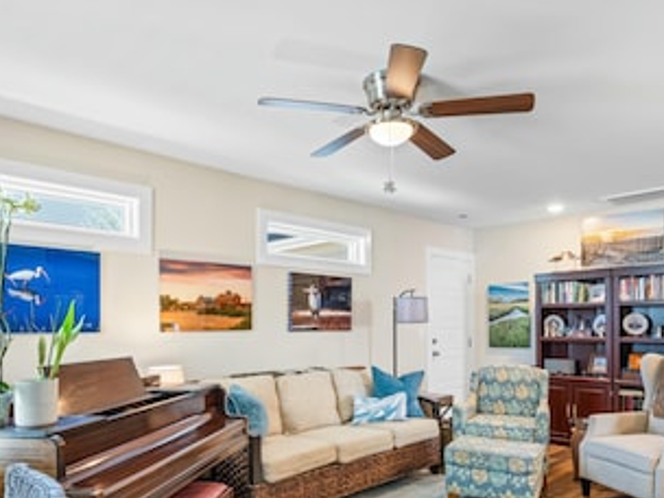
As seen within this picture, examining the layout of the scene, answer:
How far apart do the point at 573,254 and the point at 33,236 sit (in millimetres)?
5241

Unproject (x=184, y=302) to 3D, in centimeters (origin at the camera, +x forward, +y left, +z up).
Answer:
(403, 114, -44)

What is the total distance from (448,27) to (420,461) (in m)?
3.10

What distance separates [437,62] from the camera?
2.67 m

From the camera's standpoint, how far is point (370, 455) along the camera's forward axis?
363 centimetres

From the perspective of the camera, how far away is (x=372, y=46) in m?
2.54

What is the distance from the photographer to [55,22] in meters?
2.38

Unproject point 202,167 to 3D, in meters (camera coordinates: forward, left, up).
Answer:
(4.30, 1.03, 0.60)

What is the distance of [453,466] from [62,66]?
3.30m

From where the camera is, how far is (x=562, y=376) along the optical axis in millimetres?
5606

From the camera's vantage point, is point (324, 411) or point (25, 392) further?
point (324, 411)

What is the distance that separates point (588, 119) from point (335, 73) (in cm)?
163

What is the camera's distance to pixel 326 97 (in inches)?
121

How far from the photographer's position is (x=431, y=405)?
442cm

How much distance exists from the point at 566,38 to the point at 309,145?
1.80 metres

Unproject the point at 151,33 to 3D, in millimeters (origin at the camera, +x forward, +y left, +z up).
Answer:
(2452, 787, 907)

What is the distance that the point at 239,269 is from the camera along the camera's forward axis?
4.43 m

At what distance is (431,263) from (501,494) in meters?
3.40

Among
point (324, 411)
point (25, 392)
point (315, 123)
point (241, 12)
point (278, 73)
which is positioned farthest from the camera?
point (324, 411)

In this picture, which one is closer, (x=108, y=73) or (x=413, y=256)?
(x=108, y=73)

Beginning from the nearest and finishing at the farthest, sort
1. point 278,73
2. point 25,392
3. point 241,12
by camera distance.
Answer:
point 25,392 → point 241,12 → point 278,73

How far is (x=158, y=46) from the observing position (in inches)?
101

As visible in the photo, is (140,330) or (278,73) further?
(140,330)
